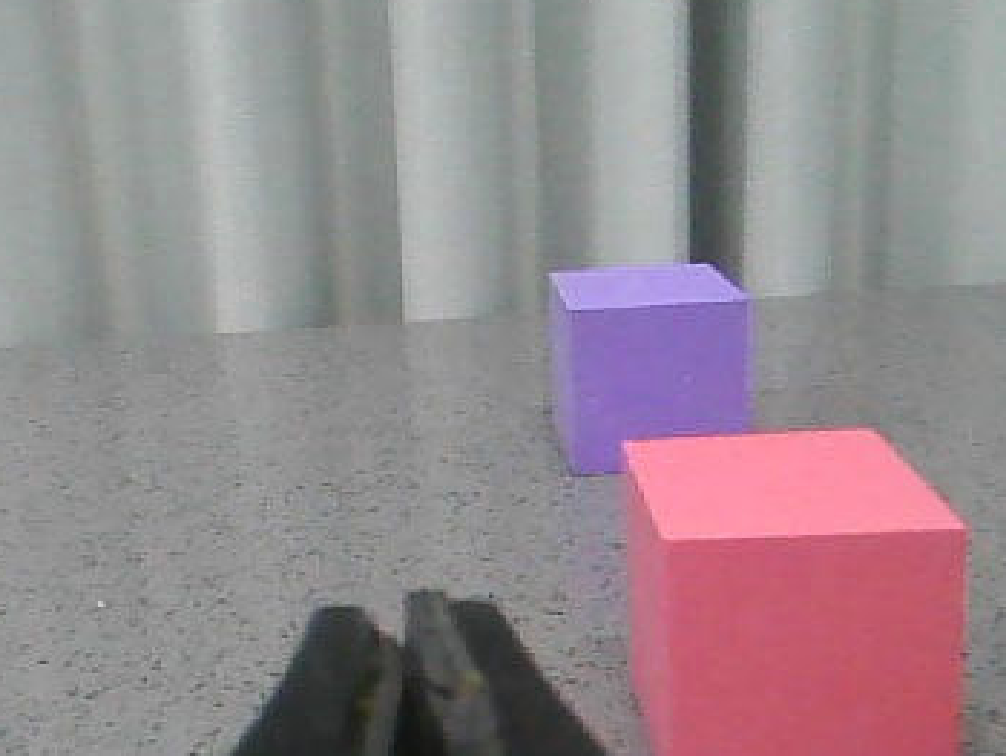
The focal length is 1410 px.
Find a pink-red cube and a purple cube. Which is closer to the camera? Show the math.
Pink-red cube: at (794, 561), depth ~ 28.1 cm
Purple cube: at (648, 340), depth ~ 47.8 cm
Compare the depths: 28.1 < 47.8
Closer: pink-red cube
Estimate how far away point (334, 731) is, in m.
0.095
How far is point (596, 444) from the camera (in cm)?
48.7
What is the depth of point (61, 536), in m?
0.463
